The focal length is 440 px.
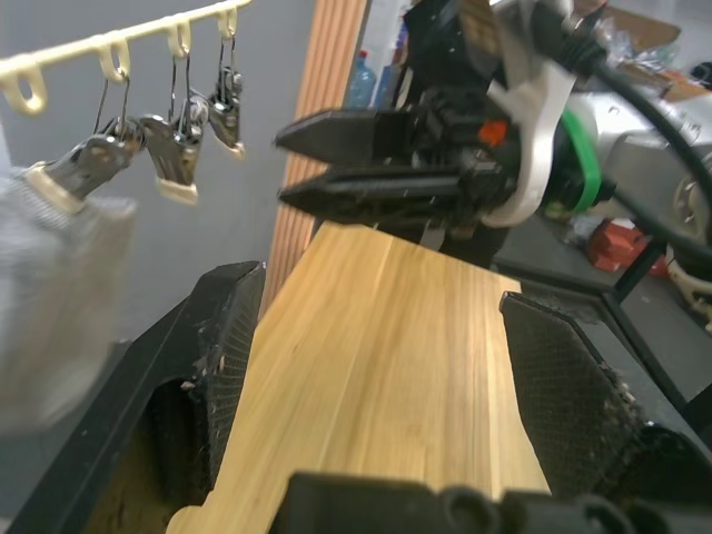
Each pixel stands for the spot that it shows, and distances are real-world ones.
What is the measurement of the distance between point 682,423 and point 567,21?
4.73 inches

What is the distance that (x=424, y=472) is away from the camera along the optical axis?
0.280 metres

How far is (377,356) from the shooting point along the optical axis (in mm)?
356

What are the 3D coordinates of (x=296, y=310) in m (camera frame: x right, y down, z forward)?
(-0.054, 0.041, 0.385)

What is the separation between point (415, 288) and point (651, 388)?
1.240 feet

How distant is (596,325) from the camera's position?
0.079 m

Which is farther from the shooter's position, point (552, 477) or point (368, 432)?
point (368, 432)

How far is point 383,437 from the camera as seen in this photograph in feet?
0.970

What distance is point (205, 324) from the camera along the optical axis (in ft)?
0.226

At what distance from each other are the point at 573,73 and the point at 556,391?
0.109m

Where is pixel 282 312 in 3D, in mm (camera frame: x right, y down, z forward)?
(-66, 41, 380)

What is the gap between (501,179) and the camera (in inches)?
6.46

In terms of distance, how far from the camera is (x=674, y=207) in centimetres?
20.5

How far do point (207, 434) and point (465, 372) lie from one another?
12.59 inches

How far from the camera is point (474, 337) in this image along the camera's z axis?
394 mm

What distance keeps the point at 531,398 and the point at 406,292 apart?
13.63 inches

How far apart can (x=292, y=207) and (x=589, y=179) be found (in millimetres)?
120

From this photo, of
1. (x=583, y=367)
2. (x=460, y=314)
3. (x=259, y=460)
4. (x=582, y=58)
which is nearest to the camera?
(x=583, y=367)

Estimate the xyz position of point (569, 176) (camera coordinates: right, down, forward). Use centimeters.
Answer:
(8.8, -3.7, 18.1)

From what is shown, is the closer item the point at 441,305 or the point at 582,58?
the point at 582,58

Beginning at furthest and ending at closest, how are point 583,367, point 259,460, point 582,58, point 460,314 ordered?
1. point 460,314
2. point 259,460
3. point 582,58
4. point 583,367

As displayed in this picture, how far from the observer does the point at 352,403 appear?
31.4 cm
